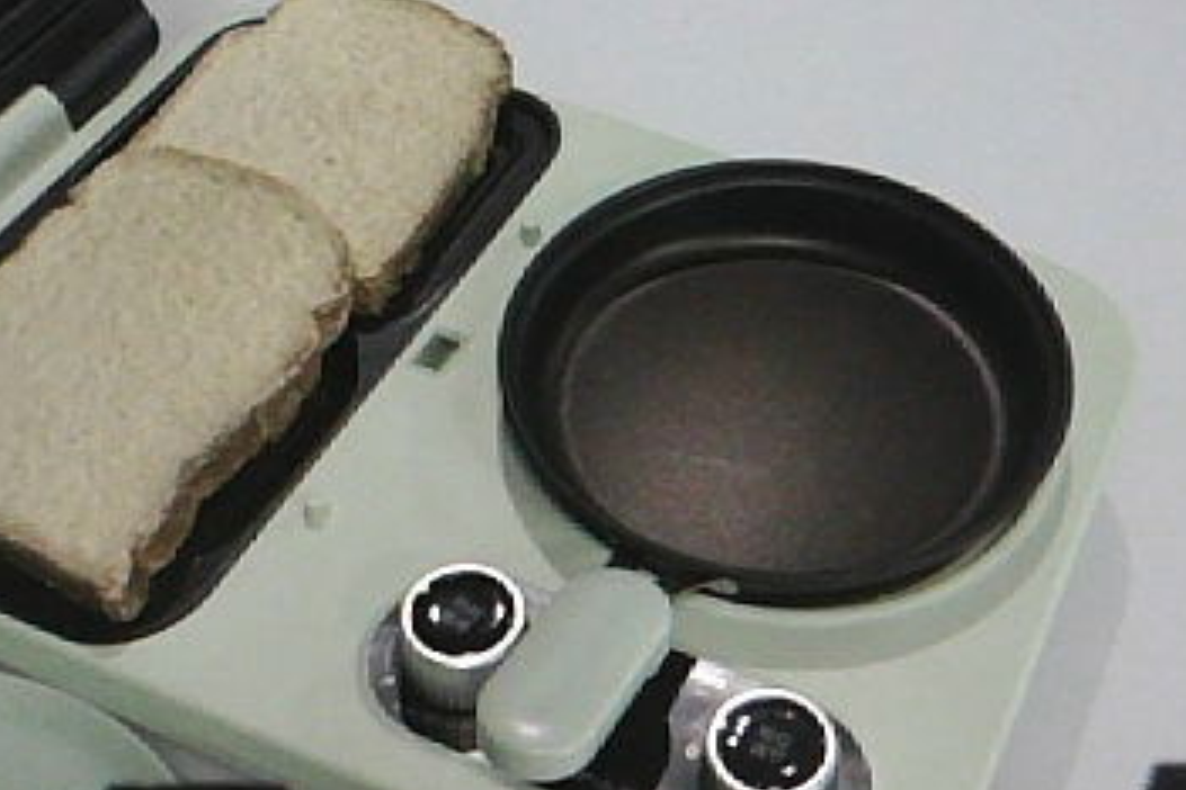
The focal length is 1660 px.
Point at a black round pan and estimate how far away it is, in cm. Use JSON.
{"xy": [792, 379], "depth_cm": 49.9}
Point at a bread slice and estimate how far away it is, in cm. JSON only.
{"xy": [69, 413], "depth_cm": 45.2}
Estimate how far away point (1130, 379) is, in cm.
50.0
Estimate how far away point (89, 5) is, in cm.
55.7
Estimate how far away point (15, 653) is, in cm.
44.8
